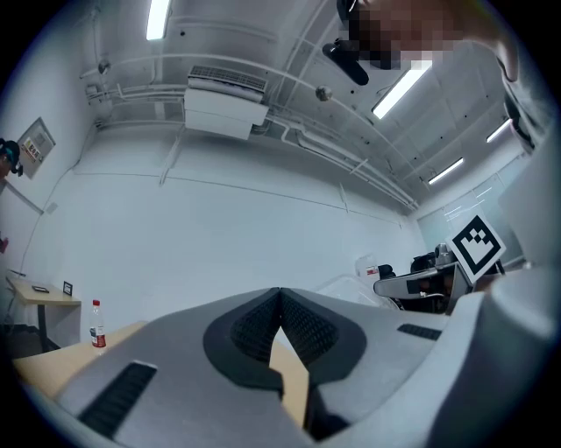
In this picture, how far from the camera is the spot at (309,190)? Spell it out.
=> Two hundred one centimetres
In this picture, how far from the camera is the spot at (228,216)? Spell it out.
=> One hundred thirty-two centimetres
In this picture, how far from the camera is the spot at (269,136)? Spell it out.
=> Two hundred four centimetres
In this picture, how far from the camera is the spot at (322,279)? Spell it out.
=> One hundred forty-five centimetres
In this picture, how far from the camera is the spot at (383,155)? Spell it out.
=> Two hundred eighty-two centimetres
